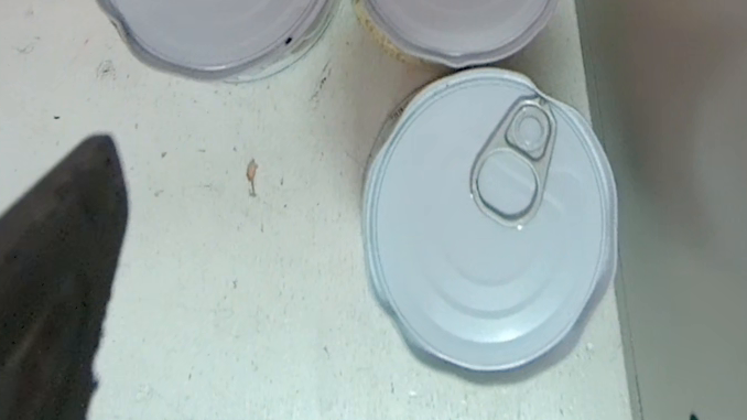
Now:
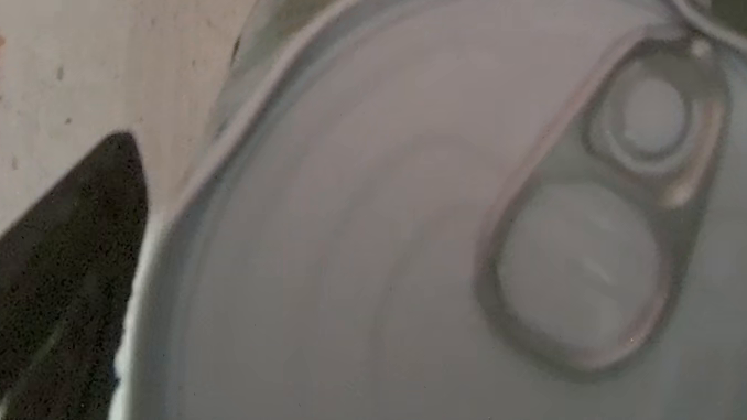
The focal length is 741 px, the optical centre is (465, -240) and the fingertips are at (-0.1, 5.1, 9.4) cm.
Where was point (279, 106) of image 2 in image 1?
[402, 131]
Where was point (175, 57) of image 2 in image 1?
[331, 171]
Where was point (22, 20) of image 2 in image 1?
[265, 156]
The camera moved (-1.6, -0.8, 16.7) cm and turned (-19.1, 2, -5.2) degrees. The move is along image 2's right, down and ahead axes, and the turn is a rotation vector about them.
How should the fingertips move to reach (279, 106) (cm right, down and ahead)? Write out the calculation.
In image 1: (402, 131)
Lens distortion: small, but non-square pixels can throw off triangulation
Depth ~ 6.9 cm
Right of the camera ~ -1.7 cm
Down from the camera ~ 3.0 cm
From the fingertips = (right, down, depth) - fingertips = (-1.7, 3.0, 6.9) - (-0.1, 5.1, 9.4) = (-1.6, -2.1, -2.5) cm
Is that point where the fingertips would close? no
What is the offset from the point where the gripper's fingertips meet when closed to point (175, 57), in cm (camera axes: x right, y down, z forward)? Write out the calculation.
In image 1: (331, 171)
Lens distortion: small, but non-square pixels can throw off triangulation
Depth ~ 12.3 cm
Right of the camera ~ -4.8 cm
Down from the camera ~ 4.6 cm
From the fingertips = (right, down, depth) - fingertips = (-4.8, 4.6, 12.3) - (-0.1, 5.1, 9.4) = (-4.7, -0.5, 2.9) cm
Is that point where the fingertips would close? no
